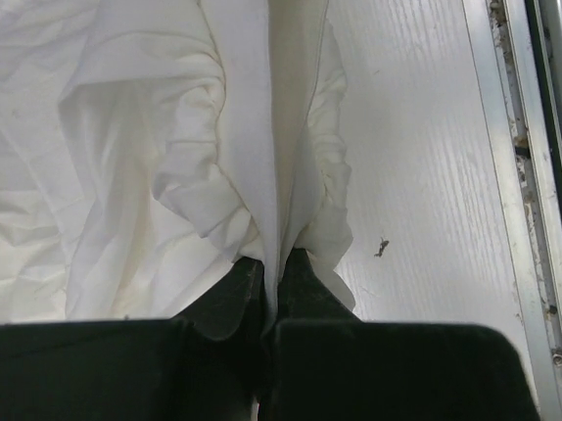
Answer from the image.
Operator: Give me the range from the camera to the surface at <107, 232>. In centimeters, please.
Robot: 21.4 centimeters
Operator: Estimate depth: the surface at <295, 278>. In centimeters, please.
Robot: 10.4 centimeters
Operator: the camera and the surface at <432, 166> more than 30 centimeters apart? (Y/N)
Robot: N
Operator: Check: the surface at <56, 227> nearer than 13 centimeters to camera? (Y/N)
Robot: N
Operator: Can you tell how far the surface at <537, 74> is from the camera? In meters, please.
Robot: 0.201 meters
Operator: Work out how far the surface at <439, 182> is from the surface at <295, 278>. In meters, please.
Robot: 0.148 meters
